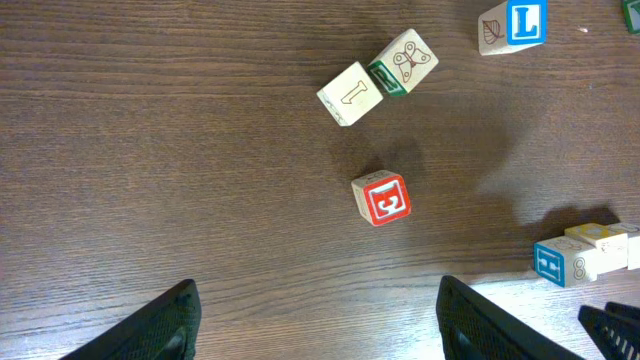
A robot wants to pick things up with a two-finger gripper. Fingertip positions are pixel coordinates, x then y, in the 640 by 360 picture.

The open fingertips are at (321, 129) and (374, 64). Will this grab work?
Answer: No

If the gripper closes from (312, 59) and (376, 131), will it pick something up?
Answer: Yes

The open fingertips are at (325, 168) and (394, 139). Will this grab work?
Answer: No

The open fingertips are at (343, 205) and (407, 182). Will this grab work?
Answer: Yes

